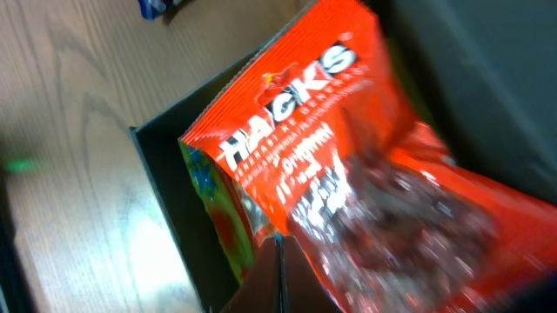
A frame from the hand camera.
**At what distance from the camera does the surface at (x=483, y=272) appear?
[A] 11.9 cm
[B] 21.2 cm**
A

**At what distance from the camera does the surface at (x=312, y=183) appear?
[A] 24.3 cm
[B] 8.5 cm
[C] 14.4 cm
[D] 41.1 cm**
C

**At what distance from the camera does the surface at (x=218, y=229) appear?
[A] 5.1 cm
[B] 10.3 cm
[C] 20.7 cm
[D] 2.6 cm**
C

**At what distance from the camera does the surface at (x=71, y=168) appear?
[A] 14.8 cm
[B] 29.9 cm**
B

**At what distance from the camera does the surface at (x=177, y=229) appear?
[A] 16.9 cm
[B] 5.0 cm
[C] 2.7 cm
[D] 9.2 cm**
A

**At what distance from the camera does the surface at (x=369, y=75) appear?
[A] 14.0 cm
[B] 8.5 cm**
A

